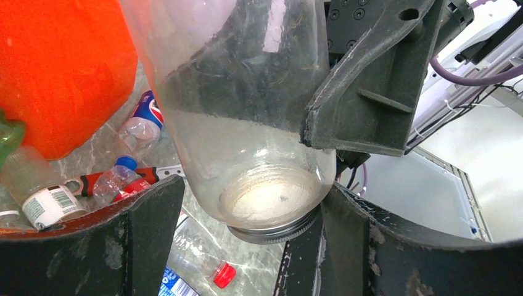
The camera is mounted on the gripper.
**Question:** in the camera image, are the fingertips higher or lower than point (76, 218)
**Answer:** Higher

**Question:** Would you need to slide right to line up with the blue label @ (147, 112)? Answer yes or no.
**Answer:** No

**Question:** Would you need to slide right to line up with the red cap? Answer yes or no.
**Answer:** No

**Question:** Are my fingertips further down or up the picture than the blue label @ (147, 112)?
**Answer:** Down

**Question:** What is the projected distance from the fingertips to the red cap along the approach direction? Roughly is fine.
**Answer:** 17mm

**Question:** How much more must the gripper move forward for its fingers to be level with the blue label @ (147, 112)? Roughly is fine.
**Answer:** 258mm

